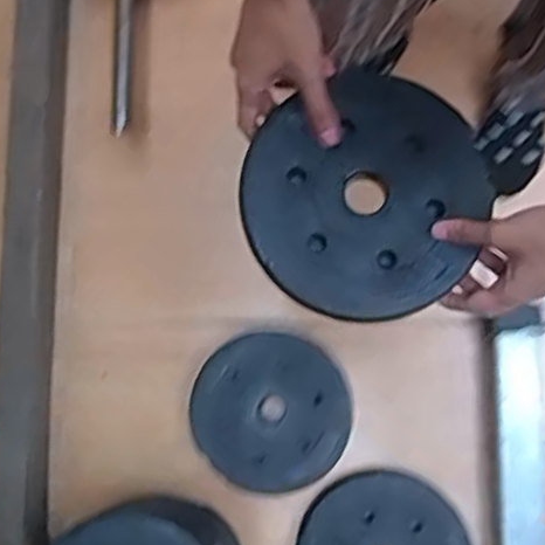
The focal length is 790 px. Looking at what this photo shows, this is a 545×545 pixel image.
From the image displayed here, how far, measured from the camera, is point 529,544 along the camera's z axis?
84.1cm

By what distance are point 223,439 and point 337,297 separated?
14.87 inches

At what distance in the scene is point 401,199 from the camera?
1.812 ft

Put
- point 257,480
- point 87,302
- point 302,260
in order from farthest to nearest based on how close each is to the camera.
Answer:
point 87,302 > point 257,480 > point 302,260

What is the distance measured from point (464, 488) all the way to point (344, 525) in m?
0.144

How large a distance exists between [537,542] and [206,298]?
0.456m

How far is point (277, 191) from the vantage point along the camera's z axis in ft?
1.830

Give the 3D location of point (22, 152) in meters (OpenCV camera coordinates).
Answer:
(-0.287, -0.139, 0.921)

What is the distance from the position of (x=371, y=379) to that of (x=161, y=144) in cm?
38.3

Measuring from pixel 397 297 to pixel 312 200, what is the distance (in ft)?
0.293

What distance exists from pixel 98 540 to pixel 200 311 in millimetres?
306

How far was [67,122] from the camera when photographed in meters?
0.950

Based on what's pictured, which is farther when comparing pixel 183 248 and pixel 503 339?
pixel 183 248

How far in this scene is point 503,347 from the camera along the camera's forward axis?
883mm

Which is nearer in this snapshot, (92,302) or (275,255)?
(275,255)

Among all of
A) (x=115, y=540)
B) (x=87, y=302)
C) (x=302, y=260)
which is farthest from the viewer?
(x=87, y=302)

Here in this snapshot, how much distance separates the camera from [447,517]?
2.915ft

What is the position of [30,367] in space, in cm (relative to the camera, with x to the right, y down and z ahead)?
(-27.7, 10.9, 92.5)

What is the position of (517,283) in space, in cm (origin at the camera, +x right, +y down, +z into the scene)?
(15.7, 0.7, 50.5)

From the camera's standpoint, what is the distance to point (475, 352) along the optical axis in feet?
3.147

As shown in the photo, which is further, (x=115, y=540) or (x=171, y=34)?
(x=171, y=34)

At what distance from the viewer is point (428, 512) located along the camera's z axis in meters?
0.892

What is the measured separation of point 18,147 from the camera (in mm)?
916
